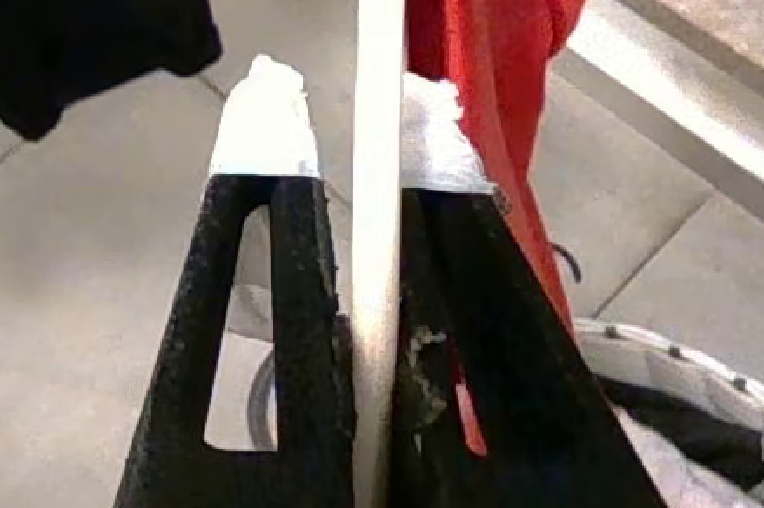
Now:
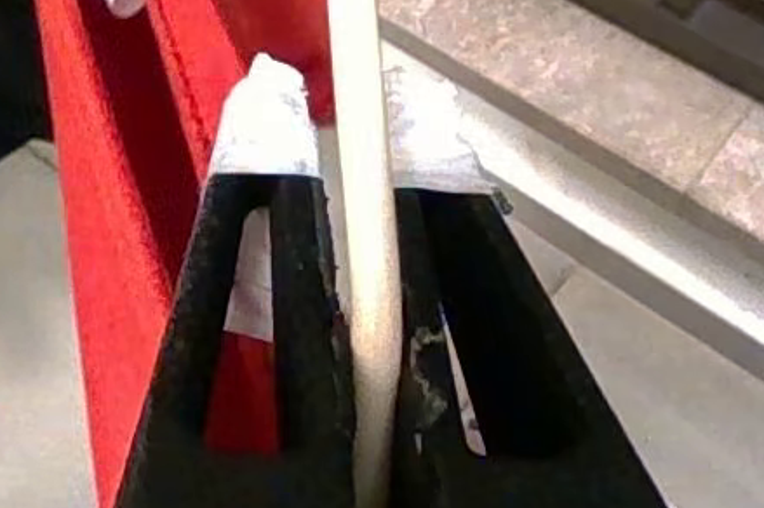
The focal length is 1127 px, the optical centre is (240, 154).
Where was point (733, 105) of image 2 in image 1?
out of view
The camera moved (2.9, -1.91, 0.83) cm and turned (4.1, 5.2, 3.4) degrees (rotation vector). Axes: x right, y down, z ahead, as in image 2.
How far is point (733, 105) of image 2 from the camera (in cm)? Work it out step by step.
In image 1: out of view, so can't triangulate
Depth ≈ 82.4 cm
